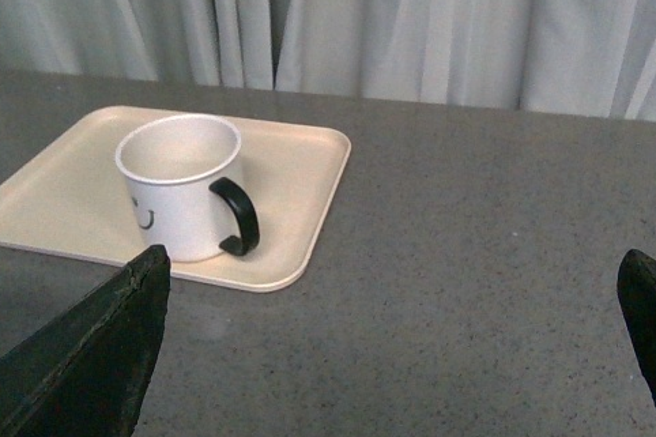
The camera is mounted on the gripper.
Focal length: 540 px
Q: Compute the lateral displacement of the mug at (178, 162) from the center of the fingertips. Round it.
A: For the mug at (178, 162): 0.15 metres to the left.
Q: how much further forward from the gripper tips to the mug at (178, 162)
Round it.
A: I'd say 0.31 metres.
